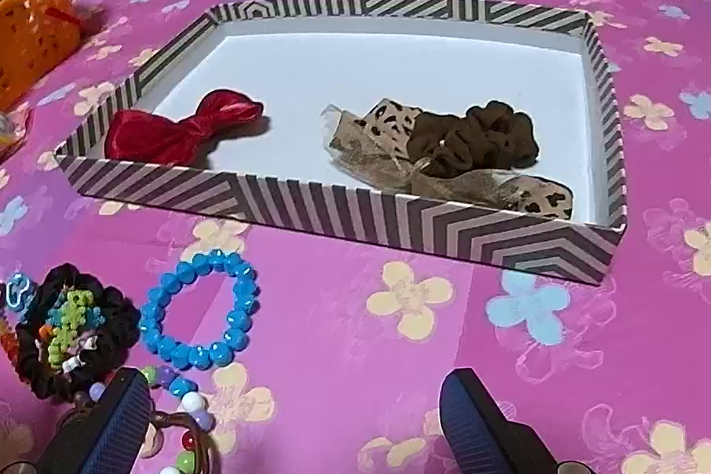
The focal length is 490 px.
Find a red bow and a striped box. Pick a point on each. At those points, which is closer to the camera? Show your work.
Red bow: at (181, 128), depth ≈ 29.7 cm
Striped box: at (361, 203), depth ≈ 20.5 cm
Compare the depths: 20.5 < 29.7
Closer: striped box
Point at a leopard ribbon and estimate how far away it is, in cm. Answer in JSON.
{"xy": [384, 134], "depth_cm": 23.9}
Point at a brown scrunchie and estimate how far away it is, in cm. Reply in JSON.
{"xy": [481, 137], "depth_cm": 20.9}
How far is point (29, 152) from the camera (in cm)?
39.0
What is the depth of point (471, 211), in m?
0.181
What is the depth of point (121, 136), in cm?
29.2
